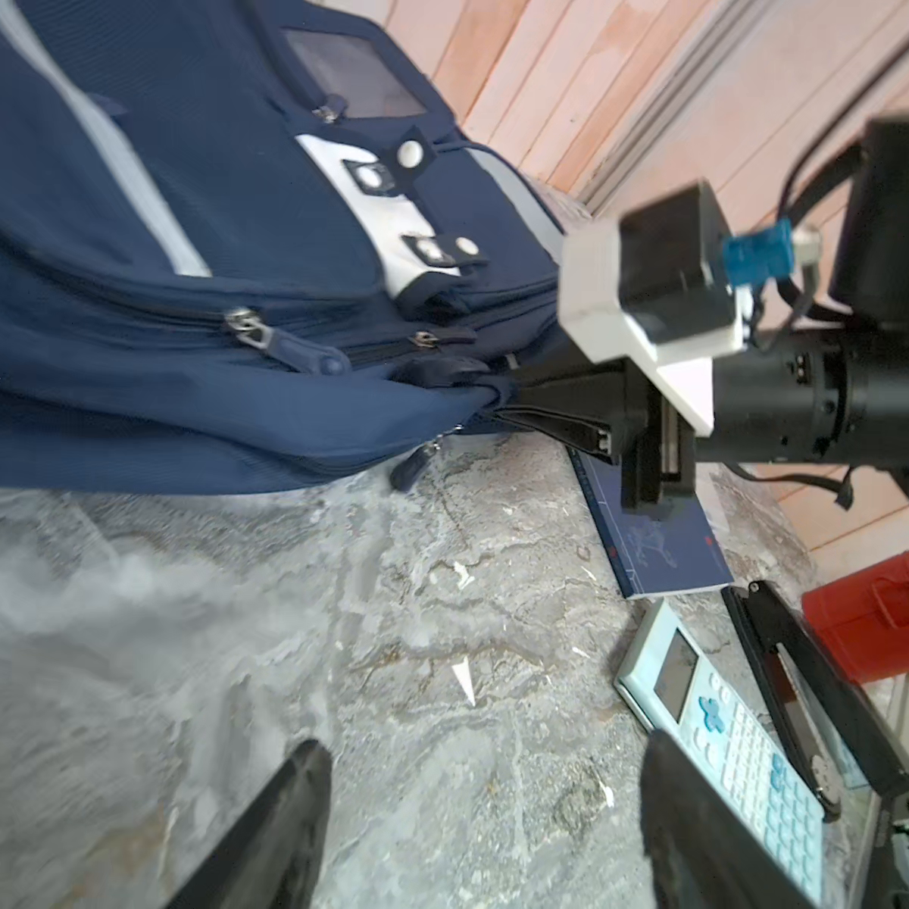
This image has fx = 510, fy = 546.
Advance the TCP 0.2 m along its approach direction: would it remain short of the bag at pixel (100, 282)? -> nope
To line the hand up with the bag, how far left or right, and how far up or down? Answer in a sentence. -> Before approaching the bag, the arm must first move 0.114 m left and 0.065 m up.
Compute the lateral displacement of the blue book from the center of the fingertips. Answer in a sentence. -> The horizontal offset in the image from the tool tip to the blue book is 0.140 m right.
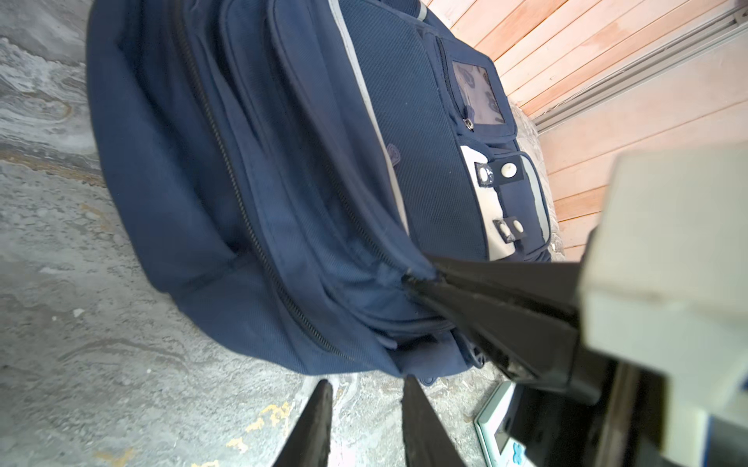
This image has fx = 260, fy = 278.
Advance the TCP 0.1 m along its approach direction: would it remain short of the bag at pixel (297, 166)? -> nope
To line the hand up with the bag at pixel (297, 166), how far left or right, and how far up or down? Answer in a sentence. -> Before approaching the bag at pixel (297, 166), the arm must first move 0.031 m left and 0.061 m up.
